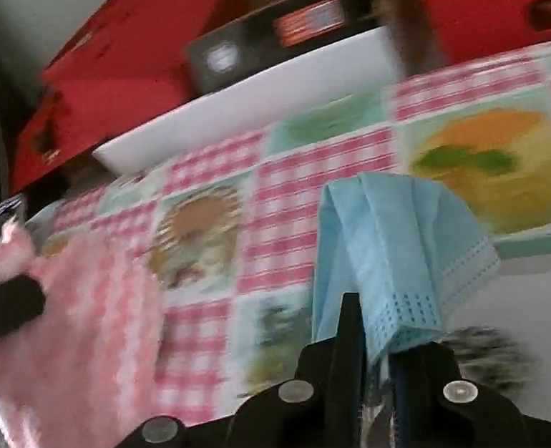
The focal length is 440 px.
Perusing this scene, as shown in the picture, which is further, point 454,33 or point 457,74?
point 454,33

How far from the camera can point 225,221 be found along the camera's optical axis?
36.9 cm

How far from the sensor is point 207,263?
354mm

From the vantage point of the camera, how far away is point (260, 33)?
403 mm

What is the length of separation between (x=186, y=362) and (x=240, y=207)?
0.443ft

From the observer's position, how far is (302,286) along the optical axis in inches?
11.35

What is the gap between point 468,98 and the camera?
29.7 centimetres

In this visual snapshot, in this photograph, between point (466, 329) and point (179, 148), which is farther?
point (179, 148)

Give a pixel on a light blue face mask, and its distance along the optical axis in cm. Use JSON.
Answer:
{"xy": [392, 244], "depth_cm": 11.2}

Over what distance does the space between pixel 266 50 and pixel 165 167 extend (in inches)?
6.63

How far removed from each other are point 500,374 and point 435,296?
95 millimetres

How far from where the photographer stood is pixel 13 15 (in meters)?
0.76

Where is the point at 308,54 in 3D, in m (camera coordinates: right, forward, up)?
(0.027, 0.399, 0.161)

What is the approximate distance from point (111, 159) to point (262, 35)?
29.0 centimetres

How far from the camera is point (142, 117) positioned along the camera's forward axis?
0.51 metres

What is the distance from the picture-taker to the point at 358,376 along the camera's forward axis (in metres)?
0.09

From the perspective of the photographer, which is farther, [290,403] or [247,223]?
[247,223]

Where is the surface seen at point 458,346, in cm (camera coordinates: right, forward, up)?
(8.2, 18.5, -5.8)
